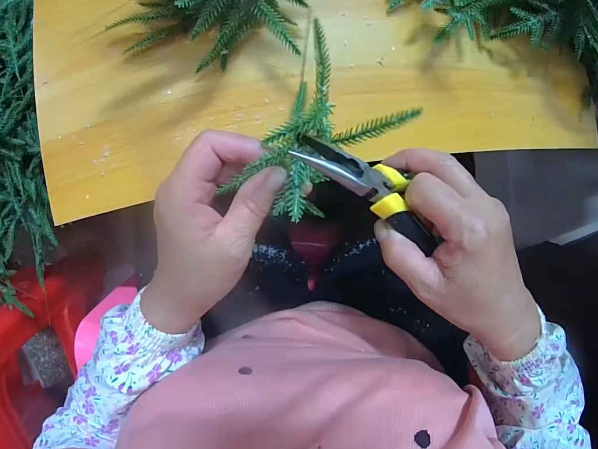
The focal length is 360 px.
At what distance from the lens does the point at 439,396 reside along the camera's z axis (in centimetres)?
20.2

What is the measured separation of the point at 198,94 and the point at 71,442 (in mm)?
300

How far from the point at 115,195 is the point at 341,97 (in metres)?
0.202

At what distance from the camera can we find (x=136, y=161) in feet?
0.870

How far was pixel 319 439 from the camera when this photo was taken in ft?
0.559

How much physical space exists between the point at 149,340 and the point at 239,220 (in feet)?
0.339

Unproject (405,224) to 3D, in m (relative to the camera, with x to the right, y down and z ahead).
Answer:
(0.066, -0.001, 0.213)

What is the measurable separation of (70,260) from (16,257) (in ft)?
0.877

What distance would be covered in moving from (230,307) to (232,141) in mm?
213

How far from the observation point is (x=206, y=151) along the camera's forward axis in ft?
0.604

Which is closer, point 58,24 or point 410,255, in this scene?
point 410,255

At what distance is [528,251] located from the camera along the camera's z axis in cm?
80.9

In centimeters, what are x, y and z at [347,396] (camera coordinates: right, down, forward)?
(3.0, 10.1, 19.4)

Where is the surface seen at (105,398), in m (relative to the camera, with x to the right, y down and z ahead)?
(-0.145, 0.128, 0.217)

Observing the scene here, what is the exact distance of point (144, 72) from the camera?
0.254 metres

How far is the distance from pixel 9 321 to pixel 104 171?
38.5 centimetres

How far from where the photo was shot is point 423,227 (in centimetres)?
21.1

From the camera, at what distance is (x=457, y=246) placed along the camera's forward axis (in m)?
0.184

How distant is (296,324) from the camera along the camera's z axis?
0.306 metres
